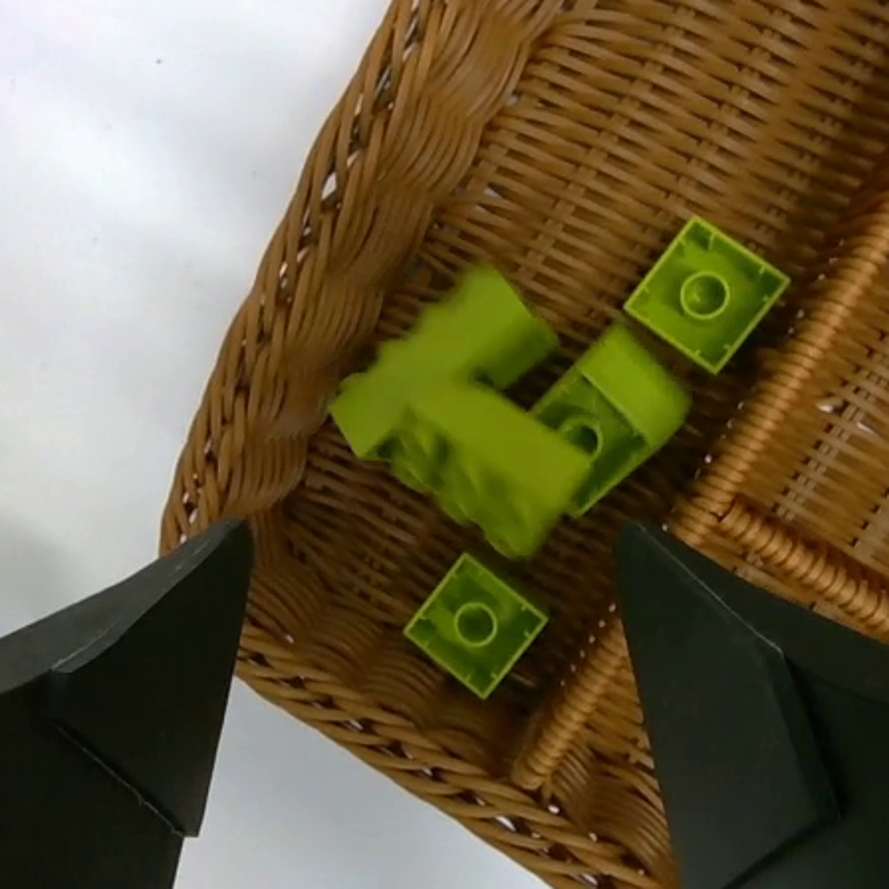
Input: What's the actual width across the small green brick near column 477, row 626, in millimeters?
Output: approximately 31 millimeters
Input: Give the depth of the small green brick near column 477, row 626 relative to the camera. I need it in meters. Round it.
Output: approximately 0.24 meters
